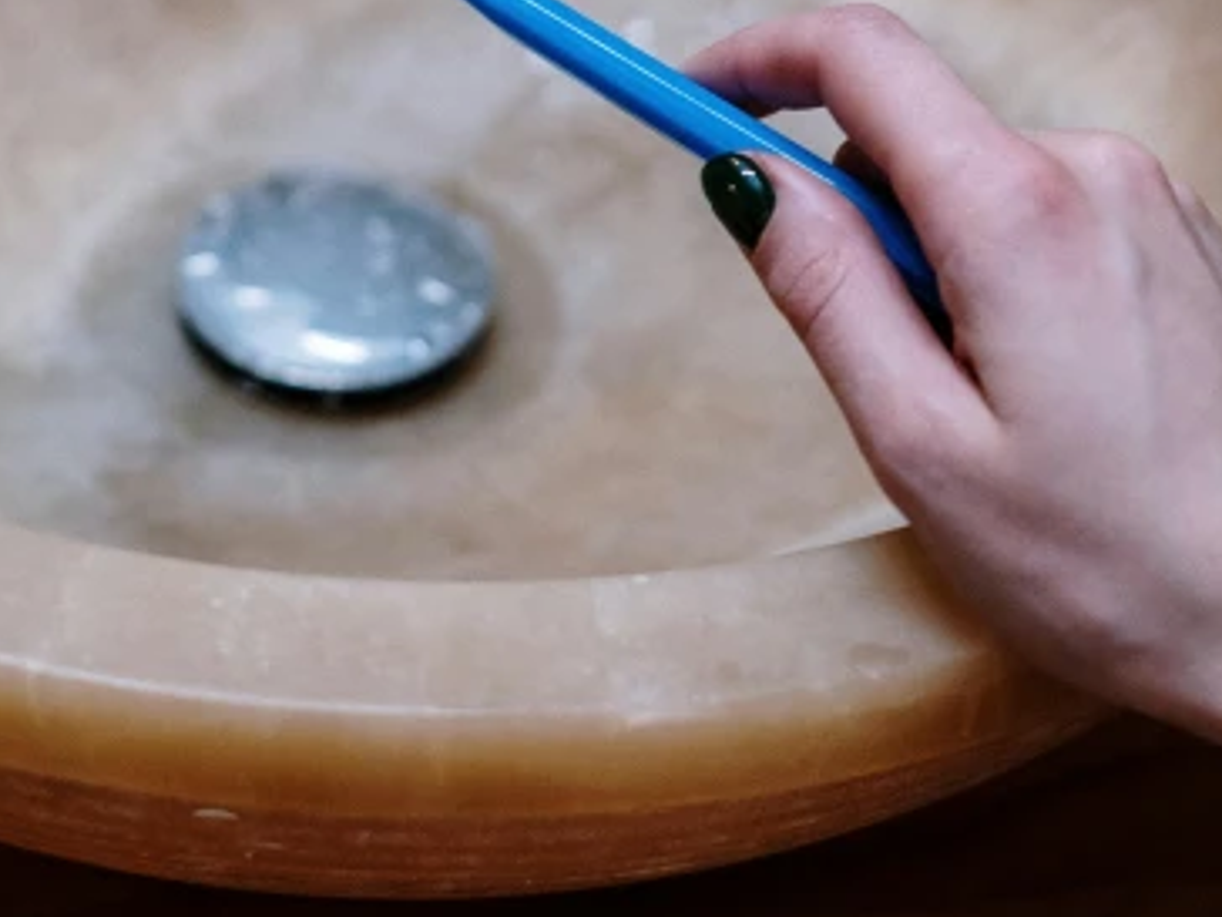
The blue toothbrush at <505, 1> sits 693 mm from the camera.
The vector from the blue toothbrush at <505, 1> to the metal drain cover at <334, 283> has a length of 147 mm.
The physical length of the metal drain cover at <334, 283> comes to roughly 64 mm.
